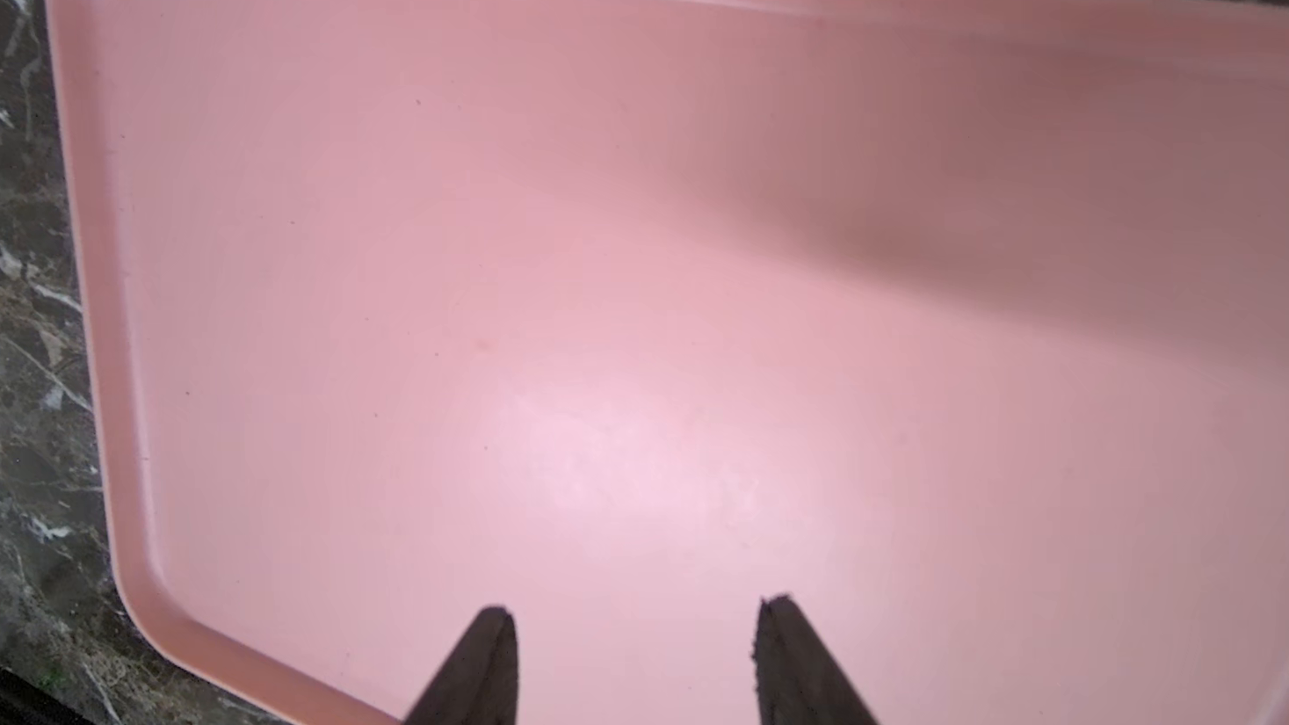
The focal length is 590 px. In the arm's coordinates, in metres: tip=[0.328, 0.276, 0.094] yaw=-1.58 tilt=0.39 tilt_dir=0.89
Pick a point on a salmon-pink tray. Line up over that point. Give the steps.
Salmon-pink tray: pixel (635, 283)
Going straight down, the gripper lands at: (716, 428)
Error right in the image: about -0.024 m
Error up in the image: about 0.038 m
Image right, in the arm's axes = (cos(yaw), sin(yaw)) = (cos(-1.58), sin(-1.58)) = (-0.009, -1.000)
Image up, in the arm's axes = (-sin(yaw), cos(yaw)) = (1.000, -0.009)
Move = error right * image right + error up * image up = -0.024 * (-0.009, -1.000) + 0.038 * (1.000, -0.009) = (0.038, 0.024) m
New position = tip + move = (0.328, 0.276) + (0.038, 0.024) = (0.366, 0.300) m
Distance to move = sqrt(0.038^2 + 0.024^2) = 0.045 m
Lined up to begin with (within 0.02 m)? 0.045 >= 0.02, so no
